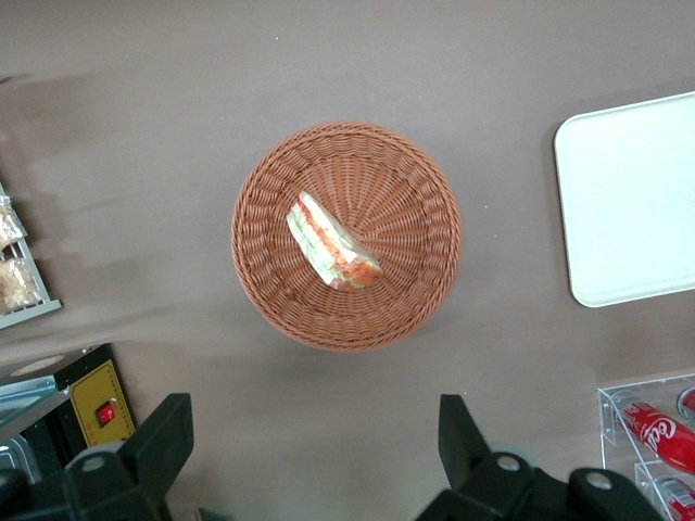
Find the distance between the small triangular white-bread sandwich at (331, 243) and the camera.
48.0 cm

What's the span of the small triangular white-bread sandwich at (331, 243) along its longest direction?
13.4 cm

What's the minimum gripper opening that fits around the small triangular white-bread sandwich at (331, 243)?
5.5 cm

